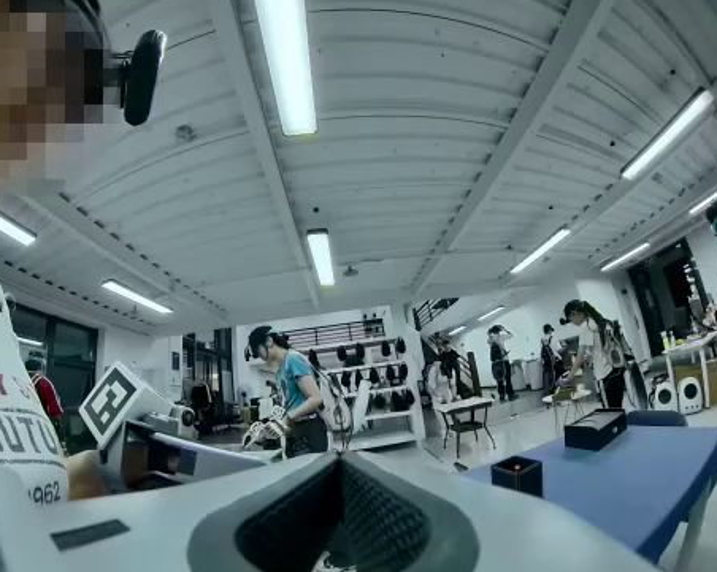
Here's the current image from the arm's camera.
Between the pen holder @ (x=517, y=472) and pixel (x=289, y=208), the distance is two hundred ten centimetres.
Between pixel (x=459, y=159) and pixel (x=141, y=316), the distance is four hundred eighty-eight centimetres.
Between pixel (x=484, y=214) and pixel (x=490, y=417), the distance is three hundred forty-four centimetres.
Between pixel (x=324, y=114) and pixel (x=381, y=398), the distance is three hundred fifty-four centimetres.
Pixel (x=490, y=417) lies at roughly three hundred sixty-two centimetres from the camera.
